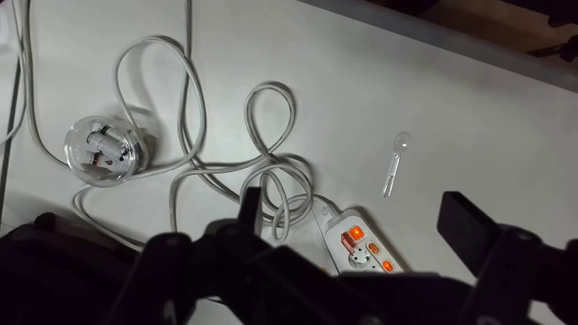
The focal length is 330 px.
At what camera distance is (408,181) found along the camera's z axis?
0.59 meters

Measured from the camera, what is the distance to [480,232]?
12.8cm

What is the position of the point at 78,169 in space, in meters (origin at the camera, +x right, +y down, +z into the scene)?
(-0.356, 0.009, 0.557)

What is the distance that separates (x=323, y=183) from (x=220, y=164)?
19.2cm

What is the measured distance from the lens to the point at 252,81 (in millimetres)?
573

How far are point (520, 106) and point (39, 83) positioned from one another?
32.92 inches

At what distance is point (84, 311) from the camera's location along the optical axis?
0.54 m

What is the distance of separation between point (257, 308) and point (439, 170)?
22.01 inches

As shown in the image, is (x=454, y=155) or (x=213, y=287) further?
(x=454, y=155)

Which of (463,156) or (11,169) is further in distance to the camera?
(11,169)

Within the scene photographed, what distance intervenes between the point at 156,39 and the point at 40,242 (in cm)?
41.5

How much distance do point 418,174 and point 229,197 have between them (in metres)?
0.34

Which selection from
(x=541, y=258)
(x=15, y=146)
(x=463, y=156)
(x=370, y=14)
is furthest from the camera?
(x=15, y=146)

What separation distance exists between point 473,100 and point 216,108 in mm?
441

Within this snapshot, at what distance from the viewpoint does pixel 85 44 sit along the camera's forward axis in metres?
0.57

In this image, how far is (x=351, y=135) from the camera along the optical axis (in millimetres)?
581

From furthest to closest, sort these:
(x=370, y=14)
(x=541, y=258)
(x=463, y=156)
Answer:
(x=463, y=156) → (x=370, y=14) → (x=541, y=258)

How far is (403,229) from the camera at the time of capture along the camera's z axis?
610mm

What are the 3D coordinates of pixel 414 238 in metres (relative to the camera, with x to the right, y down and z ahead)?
(0.230, 0.138, 0.613)

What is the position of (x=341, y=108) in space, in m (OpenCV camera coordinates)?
(0.088, -0.097, 0.574)

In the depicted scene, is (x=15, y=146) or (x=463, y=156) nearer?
(x=463, y=156)

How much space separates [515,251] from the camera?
3.98 inches

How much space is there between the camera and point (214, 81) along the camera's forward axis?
0.58 m
